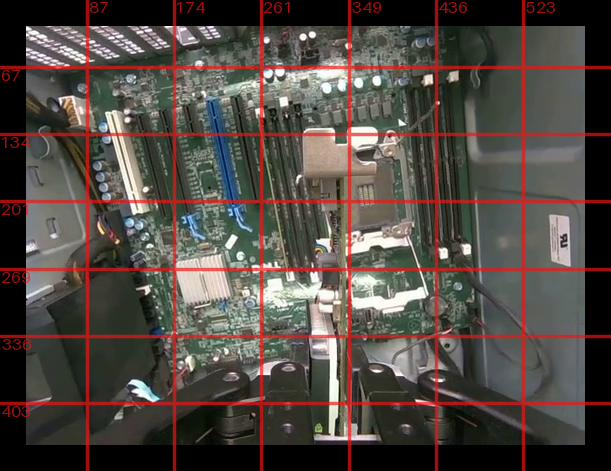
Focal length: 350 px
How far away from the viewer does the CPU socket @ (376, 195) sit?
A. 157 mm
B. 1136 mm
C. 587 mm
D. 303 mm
D

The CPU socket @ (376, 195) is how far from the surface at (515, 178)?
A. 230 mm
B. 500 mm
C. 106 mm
C

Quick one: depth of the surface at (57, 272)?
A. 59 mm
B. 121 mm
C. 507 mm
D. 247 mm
D

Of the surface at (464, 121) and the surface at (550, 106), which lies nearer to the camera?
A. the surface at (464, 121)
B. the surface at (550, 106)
B

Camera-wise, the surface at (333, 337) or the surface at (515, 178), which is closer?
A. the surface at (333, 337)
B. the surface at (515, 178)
A

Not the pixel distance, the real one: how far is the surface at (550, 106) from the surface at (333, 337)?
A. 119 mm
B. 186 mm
B

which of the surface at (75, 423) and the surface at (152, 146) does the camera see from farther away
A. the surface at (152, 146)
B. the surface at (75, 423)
A

